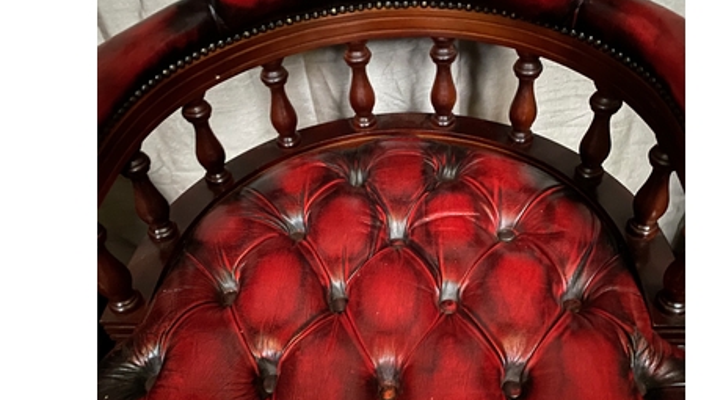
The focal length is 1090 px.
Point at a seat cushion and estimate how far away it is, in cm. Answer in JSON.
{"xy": [395, 352], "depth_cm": 102.1}
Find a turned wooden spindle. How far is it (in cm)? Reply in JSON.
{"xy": [115, 280], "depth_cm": 103.7}
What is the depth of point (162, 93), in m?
1.014
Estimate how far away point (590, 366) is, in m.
0.988
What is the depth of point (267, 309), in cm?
104.9
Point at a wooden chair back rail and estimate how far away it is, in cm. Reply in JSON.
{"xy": [372, 30], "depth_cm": 108.6}
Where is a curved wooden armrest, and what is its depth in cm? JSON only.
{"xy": [148, 50], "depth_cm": 99.5}
